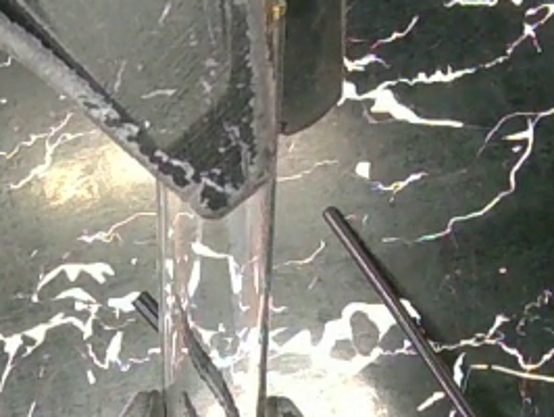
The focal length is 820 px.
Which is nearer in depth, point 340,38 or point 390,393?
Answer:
point 340,38
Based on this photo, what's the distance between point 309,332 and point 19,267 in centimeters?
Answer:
13
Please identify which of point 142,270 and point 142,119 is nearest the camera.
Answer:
point 142,119
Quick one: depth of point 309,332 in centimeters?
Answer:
32
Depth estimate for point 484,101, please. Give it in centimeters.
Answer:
31
